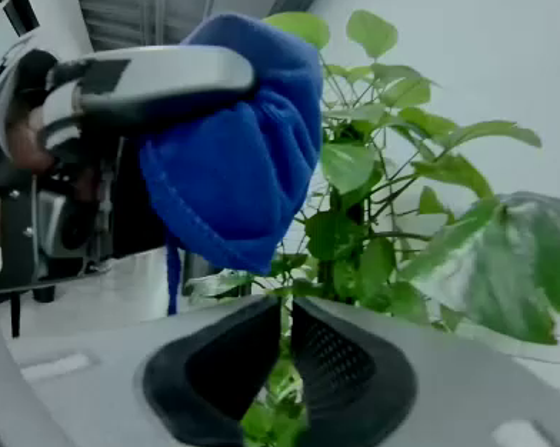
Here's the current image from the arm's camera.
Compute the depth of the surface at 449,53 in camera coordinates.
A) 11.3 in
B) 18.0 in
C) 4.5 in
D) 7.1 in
B
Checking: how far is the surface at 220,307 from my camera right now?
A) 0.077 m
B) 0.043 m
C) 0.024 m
A
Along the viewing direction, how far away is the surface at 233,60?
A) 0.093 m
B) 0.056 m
A
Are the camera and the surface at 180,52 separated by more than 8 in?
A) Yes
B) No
B
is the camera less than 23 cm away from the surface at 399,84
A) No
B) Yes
A
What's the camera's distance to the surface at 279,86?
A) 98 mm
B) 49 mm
A
